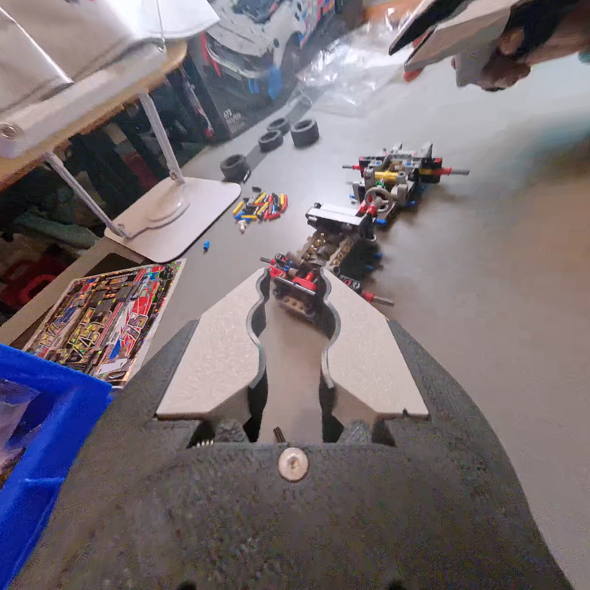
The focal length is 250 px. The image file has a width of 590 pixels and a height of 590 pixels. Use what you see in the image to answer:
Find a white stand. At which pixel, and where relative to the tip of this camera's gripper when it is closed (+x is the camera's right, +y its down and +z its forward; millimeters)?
(178, 217), offset (-176, -103, 223)

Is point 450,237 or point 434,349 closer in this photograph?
point 434,349

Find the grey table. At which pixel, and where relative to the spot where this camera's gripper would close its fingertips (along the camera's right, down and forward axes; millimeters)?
(478,287), offset (138, 9, 34)

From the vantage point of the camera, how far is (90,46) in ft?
0.79

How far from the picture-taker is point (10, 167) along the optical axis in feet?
0.74

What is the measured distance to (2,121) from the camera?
205 mm

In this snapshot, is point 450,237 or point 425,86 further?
point 425,86

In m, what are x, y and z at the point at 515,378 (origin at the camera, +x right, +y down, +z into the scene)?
(0.132, 0.050, 0.148)

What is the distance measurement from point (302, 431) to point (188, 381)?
12.2cm

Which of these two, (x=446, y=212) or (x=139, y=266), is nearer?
(x=446, y=212)

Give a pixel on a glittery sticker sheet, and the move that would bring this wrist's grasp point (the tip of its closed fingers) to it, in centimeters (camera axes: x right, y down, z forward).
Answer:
[99, 319], offset (-23.5, 4.4, 14.5)

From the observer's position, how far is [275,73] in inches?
18.95

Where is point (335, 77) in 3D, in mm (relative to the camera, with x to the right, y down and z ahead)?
(71, -387, 441)

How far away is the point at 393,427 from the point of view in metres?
0.06

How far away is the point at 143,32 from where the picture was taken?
10.48 inches

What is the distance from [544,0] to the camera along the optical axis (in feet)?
0.53

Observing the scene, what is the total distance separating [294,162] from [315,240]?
225 mm

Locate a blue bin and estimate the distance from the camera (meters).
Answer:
(32, 447), 0.160 meters

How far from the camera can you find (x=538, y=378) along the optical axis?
145 millimetres

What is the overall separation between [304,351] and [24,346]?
1.203 feet

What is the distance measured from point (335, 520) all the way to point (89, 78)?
1.256 ft

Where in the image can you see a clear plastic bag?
(344, 80)
